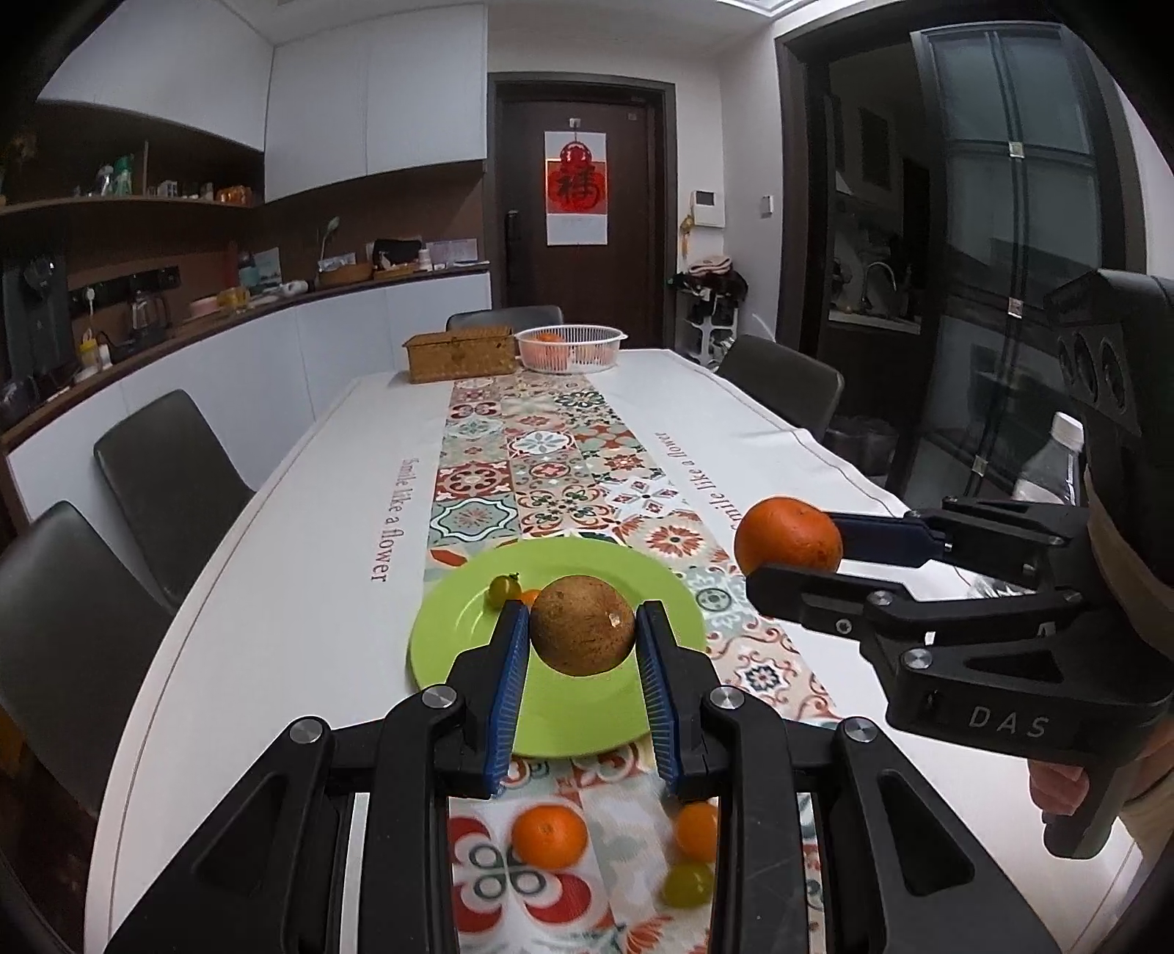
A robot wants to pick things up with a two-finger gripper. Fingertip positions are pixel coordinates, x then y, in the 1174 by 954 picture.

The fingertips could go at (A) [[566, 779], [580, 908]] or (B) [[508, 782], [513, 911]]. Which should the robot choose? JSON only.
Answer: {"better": "A", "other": "slips"}

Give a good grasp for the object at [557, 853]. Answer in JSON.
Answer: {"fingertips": [[497, 853], [606, 829]]}

